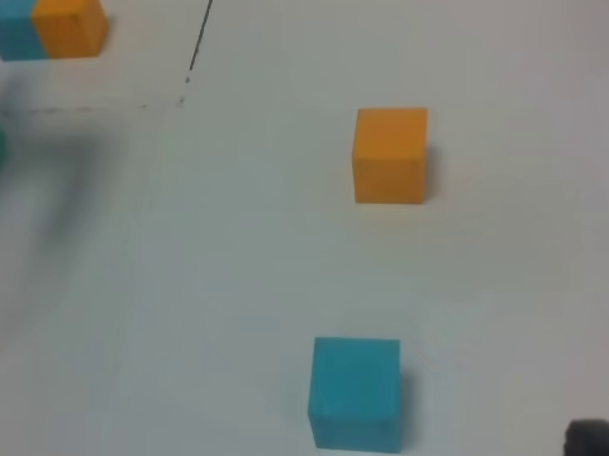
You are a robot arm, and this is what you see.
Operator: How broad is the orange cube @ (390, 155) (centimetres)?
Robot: 4.1 centimetres
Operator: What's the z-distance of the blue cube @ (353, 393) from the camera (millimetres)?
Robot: 353 millimetres
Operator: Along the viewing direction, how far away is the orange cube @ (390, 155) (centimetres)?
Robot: 43.3 centimetres
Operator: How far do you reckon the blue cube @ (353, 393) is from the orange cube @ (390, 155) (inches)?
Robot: 5.9 inches
